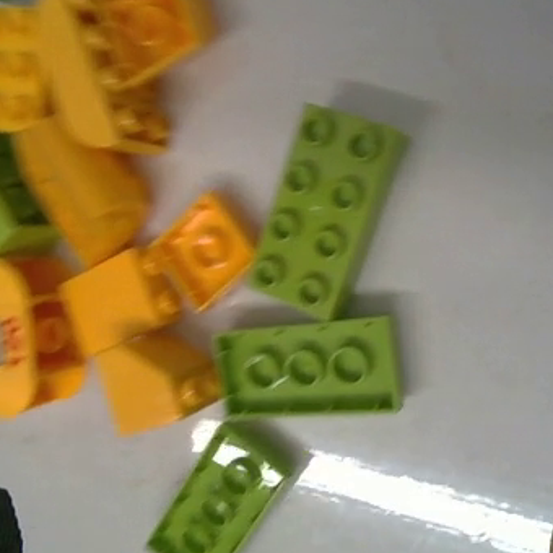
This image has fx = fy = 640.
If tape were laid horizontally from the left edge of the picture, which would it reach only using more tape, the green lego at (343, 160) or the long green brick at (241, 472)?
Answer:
the green lego
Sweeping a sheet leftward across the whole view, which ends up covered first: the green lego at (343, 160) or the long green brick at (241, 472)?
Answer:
the green lego
